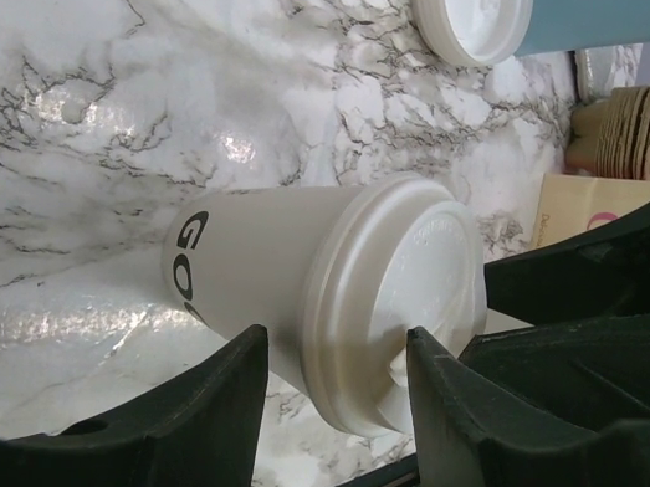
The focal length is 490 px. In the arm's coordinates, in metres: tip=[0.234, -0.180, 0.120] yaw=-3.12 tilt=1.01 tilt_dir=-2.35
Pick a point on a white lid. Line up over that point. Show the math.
White lid: pixel (474, 14)
Where the gripper would land: (336, 336)
Offset right in the picture ≈ 0.215 m
Offset up in the picture ≈ 0.144 m
Picture right, in the arm's axes = (cos(yaw), sin(yaw)) = (cos(-3.12), sin(-3.12)) = (-1.000, -0.022)
Picture up, in the arm's axes = (-sin(yaw), cos(yaw)) = (0.022, -1.000)
Move = offset right · picture right + offset up · picture up = 0.215 · (-1.000, -0.022) + 0.144 · (0.022, -1.000) = (-0.212, -0.149) m
Target = tip + move = (0.234, -0.180) + (-0.212, -0.149) = (0.022, -0.329) m
Distance to move = √((-0.212)² + (-0.149)²) = 0.259 m
Lined up to begin with (within 0.02 m)? 0.259 ≥ 0.02, so no
